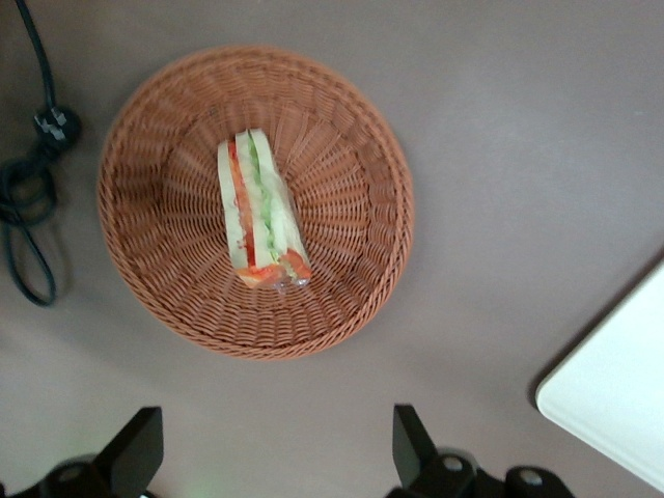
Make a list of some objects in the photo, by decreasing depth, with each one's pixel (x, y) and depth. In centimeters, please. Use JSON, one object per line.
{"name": "white rectangular board", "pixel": [608, 393], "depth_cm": 46.8}
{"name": "black power cord", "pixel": [28, 196], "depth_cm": 42.4}
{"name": "brown wicker basket", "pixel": [347, 173], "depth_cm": 39.3}
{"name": "wrapped sandwich", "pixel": [267, 249], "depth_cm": 30.8}

